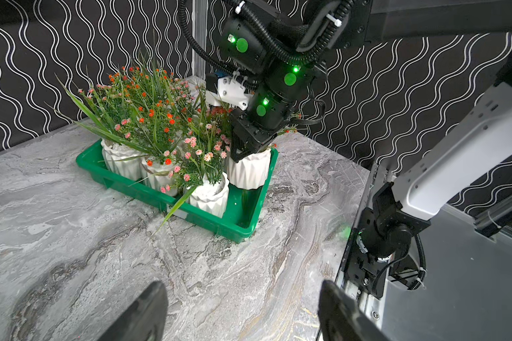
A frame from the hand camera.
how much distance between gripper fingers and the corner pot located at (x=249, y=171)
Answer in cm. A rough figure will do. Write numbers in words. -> thirty-three centimetres
